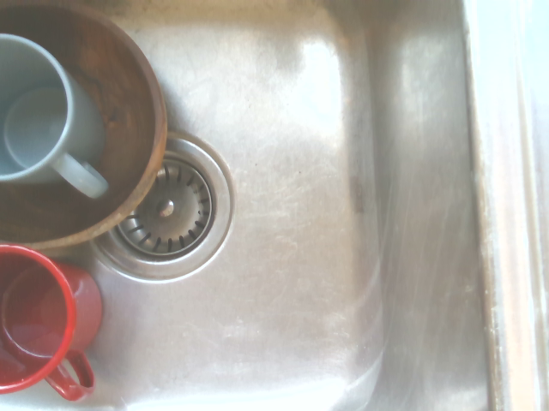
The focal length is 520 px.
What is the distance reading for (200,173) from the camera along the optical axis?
0.339m

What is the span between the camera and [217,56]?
1.118 feet

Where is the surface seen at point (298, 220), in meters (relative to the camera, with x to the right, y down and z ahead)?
(0.015, 0.013, 0.336)

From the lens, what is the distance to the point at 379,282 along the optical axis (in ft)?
1.095

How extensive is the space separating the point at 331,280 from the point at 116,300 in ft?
0.454

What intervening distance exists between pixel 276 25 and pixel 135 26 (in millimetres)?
92

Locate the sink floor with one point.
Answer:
(292, 214)

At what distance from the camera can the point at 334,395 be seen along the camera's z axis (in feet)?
1.086

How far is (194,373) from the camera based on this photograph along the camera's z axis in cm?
33.2

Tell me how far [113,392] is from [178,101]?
0.191 metres

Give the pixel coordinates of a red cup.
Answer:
[33, 318]

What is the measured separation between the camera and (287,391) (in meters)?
0.331

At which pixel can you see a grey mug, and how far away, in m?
(33, 129), 0.329 m

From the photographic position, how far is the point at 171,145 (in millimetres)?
339

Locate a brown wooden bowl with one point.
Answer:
(133, 94)

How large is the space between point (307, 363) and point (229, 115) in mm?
168

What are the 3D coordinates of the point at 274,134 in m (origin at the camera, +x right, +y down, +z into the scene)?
(0.000, -0.044, 0.339)

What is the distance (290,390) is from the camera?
1.087 feet
